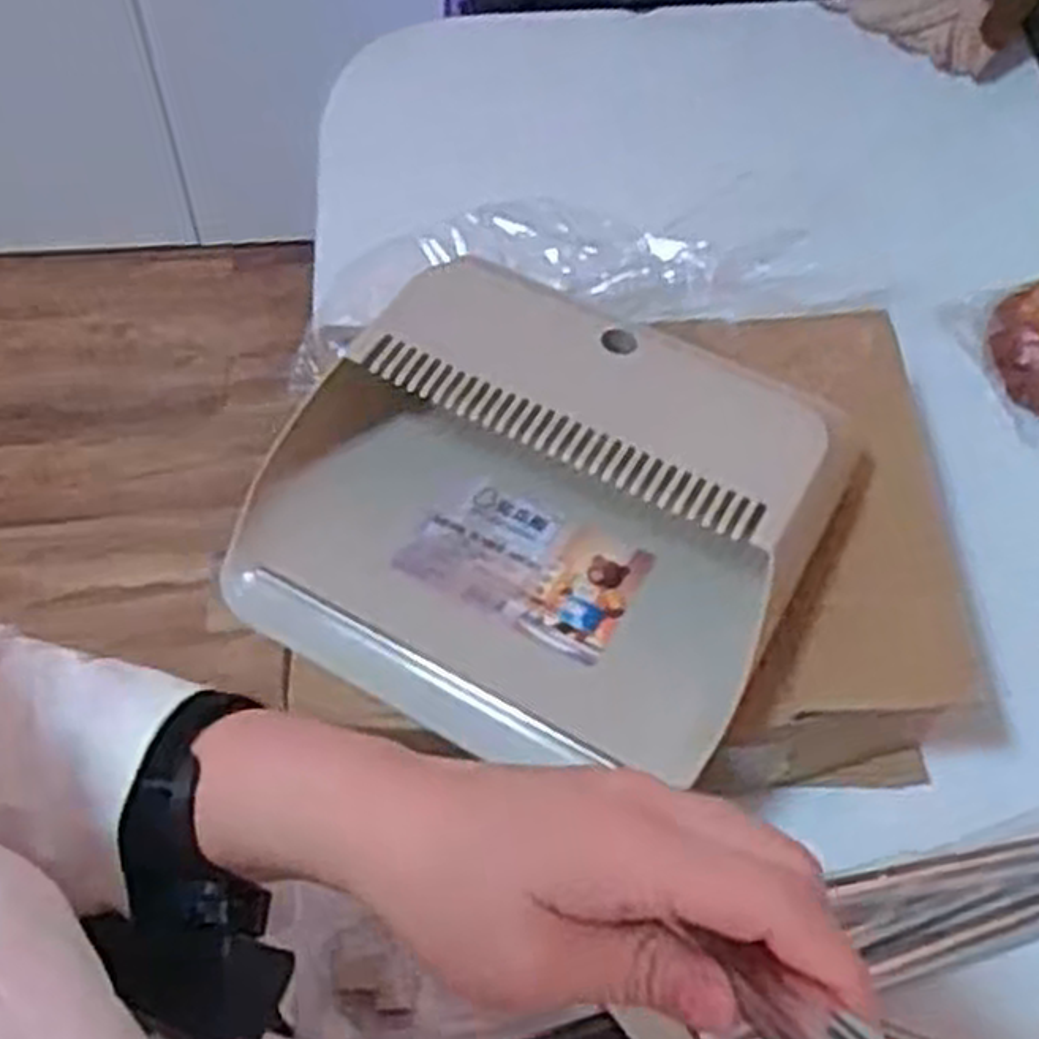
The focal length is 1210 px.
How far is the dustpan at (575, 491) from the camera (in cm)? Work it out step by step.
Edge pixels: (290, 417), (768, 652)
True size ~ 27.7 cm
Size in pixels = sqrt((768 - 290)**2 + (652 - 417)**2) = 533 px
Depth = focal length * true size / size in pixels = 1210 * 27.7 / 533 = 62.9 cm
